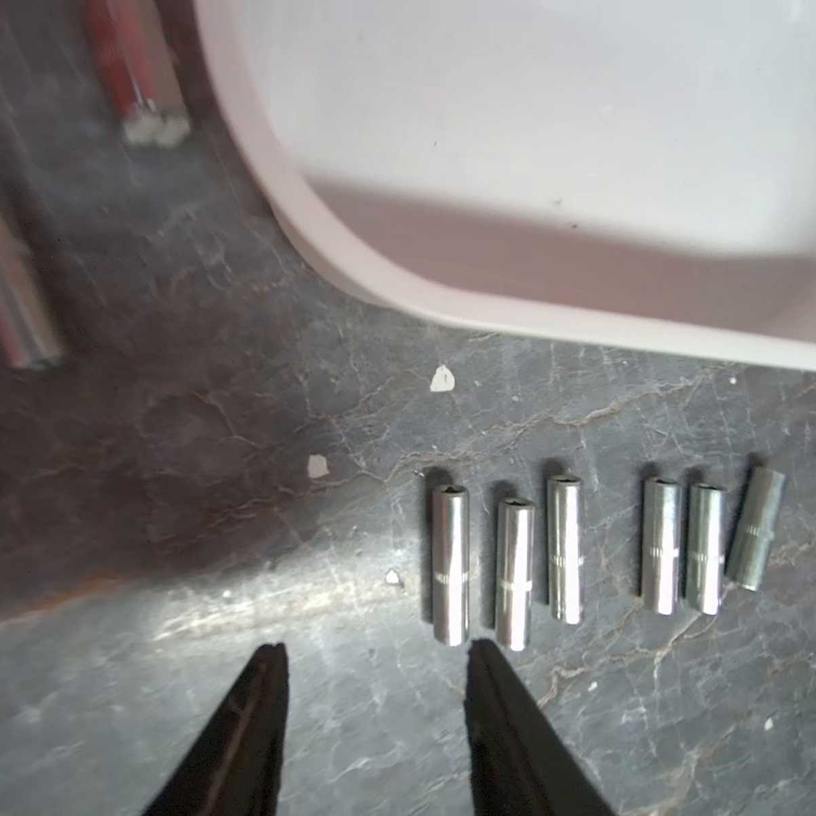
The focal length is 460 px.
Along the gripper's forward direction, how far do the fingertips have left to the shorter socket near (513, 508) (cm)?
6.4
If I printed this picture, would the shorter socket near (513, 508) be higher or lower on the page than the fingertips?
higher
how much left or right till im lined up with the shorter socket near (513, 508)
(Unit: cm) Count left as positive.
-4.8
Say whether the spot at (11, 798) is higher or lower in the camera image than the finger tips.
lower
